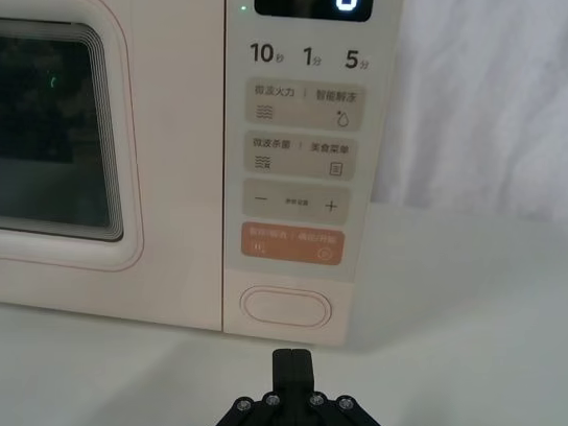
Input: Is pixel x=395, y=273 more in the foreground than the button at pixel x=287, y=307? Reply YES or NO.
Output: NO
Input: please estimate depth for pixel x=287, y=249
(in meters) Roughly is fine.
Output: 0.24 m
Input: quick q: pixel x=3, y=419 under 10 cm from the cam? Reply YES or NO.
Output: NO
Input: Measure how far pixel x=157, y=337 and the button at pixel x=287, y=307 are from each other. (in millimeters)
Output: 97 mm
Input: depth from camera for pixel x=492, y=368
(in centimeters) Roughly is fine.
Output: 28 cm
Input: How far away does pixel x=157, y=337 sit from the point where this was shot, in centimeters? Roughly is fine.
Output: 28 cm
